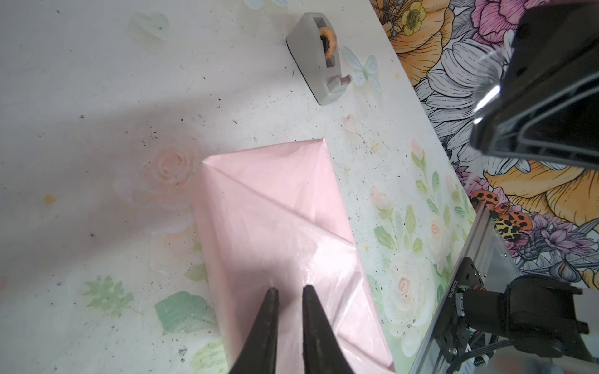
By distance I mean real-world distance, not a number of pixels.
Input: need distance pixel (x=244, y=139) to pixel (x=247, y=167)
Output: Around 16.1 cm.
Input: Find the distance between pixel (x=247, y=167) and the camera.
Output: It's 10.8 cm away.
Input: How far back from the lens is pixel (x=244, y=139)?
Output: Approximately 26.0 cm.
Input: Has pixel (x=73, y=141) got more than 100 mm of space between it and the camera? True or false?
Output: true
